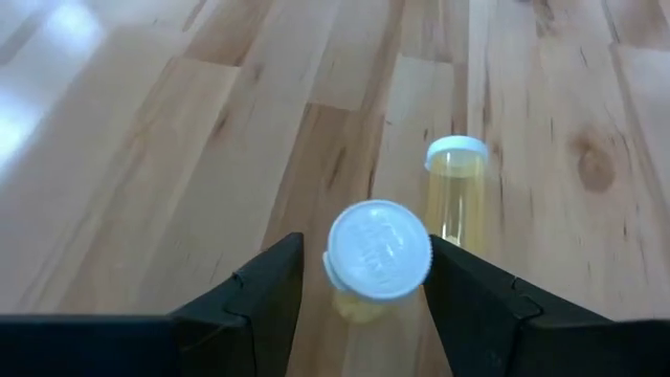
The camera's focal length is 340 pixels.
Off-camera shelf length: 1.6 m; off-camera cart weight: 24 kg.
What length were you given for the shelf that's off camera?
The off-camera shelf is listed as 1.6 m long.
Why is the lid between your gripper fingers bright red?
It isn't red; the lid between my fingers is white.
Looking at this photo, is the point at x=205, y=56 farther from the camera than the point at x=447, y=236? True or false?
True.
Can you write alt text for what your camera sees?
Two dark gripper fingers on either side of a white-capped container, with another capped, yellowish container behind it on a wooden surface.
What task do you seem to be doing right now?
I seem to be grasping or handling one of the capped containers on the wooden surface.
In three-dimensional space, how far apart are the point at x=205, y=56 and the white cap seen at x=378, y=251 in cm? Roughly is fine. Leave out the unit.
18
